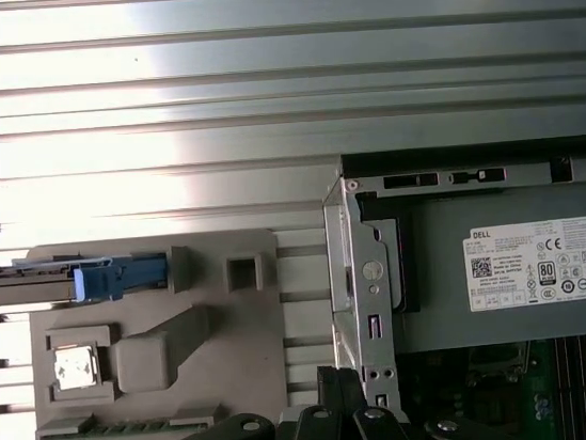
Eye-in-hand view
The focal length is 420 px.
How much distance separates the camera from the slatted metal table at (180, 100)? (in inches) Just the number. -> 15.1
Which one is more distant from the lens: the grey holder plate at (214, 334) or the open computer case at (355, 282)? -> grey holder plate
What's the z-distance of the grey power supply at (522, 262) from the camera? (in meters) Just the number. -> 0.212
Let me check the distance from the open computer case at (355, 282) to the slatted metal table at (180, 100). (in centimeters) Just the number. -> 26.3
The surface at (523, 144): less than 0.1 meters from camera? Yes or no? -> No.
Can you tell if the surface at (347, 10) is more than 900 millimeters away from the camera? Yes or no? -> No.
